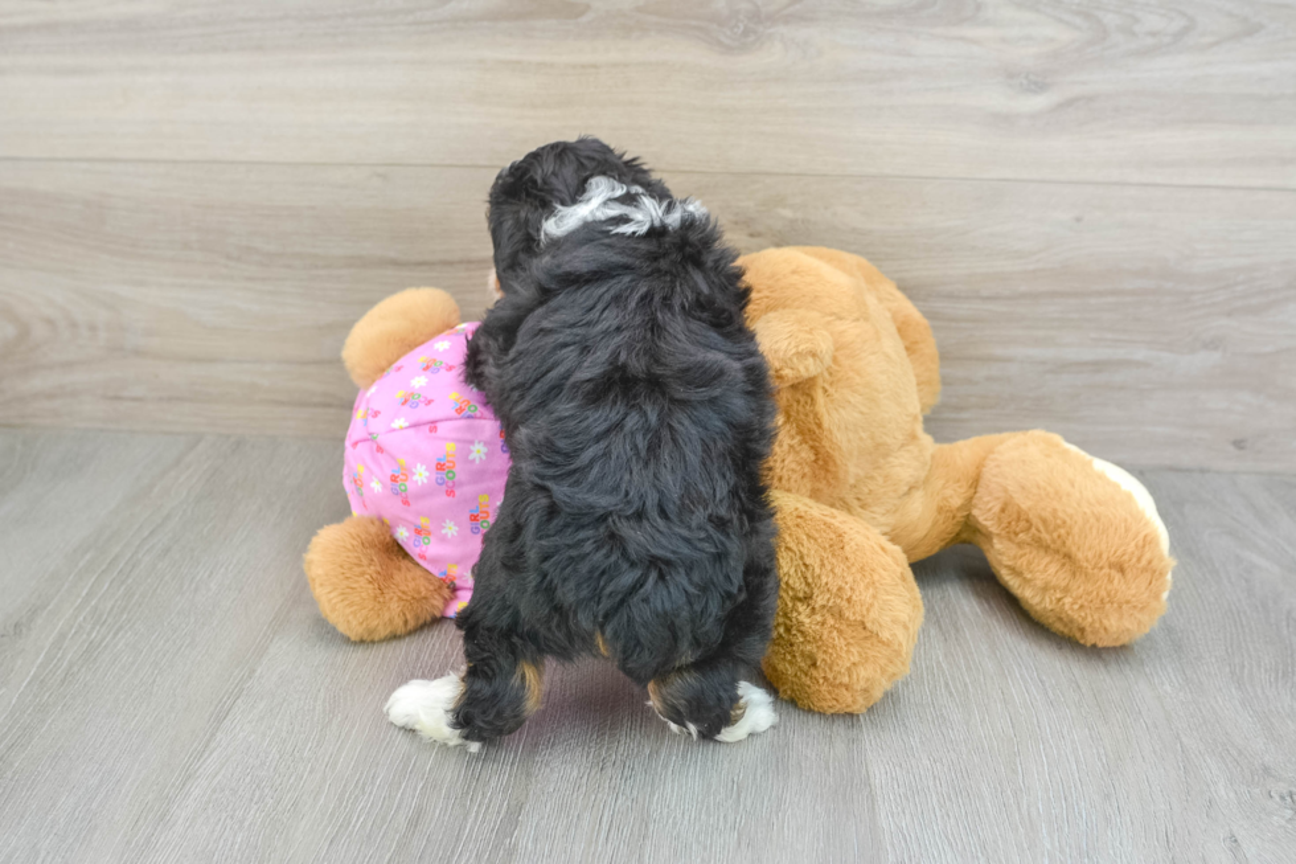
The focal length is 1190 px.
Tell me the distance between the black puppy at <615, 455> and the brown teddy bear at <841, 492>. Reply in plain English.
It comes to 7.0 inches.

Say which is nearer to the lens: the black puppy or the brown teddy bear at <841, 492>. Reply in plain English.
Going with the black puppy.

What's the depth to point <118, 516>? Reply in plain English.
The depth is 33.1 inches.

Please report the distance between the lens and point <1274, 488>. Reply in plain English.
Close to 35.4 inches.

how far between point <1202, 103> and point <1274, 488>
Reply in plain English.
Just about 11.8 inches.

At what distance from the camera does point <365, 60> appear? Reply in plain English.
31.7 inches from the camera.

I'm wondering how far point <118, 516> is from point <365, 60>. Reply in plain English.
Straight line: 14.2 inches.

